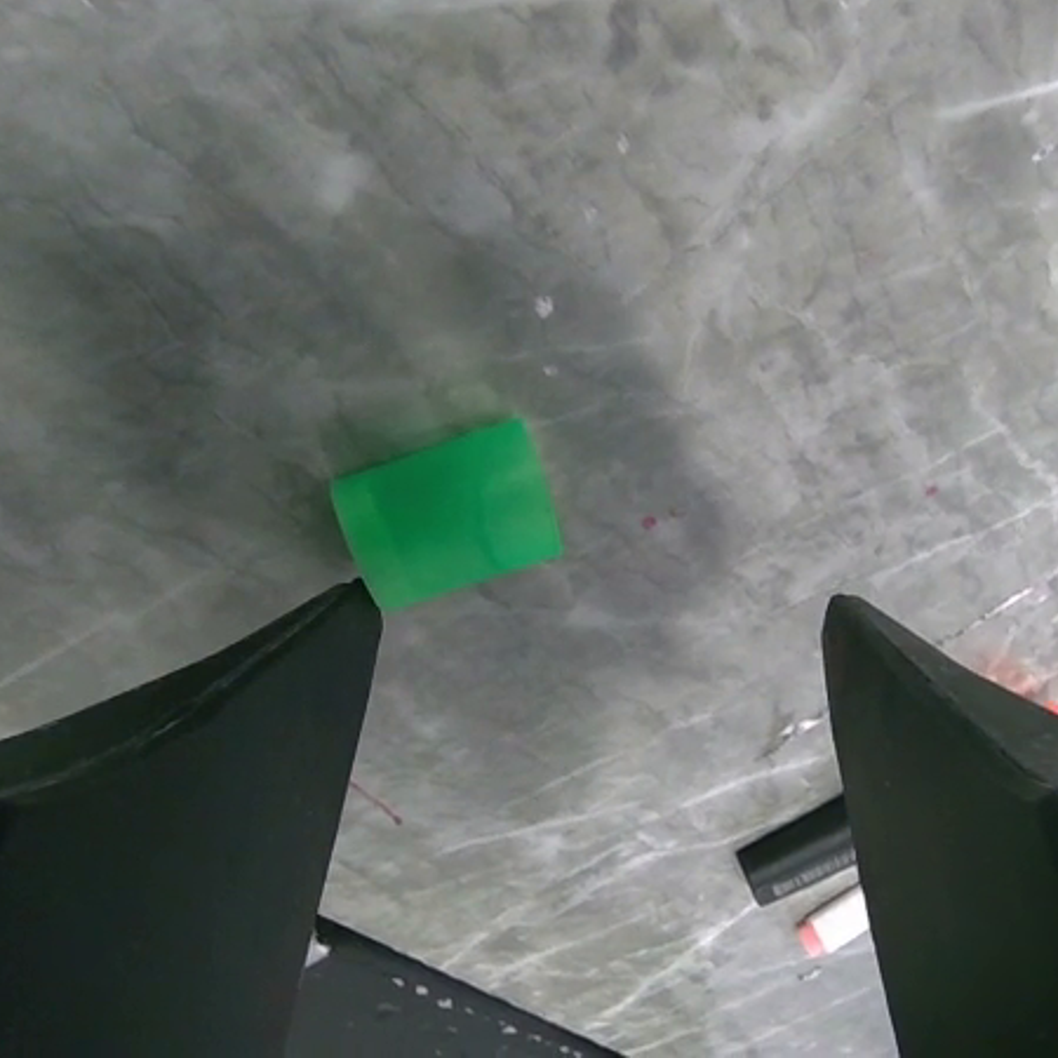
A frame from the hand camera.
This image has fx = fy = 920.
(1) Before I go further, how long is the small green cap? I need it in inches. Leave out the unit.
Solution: 1.3
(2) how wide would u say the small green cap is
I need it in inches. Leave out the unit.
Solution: 0.9
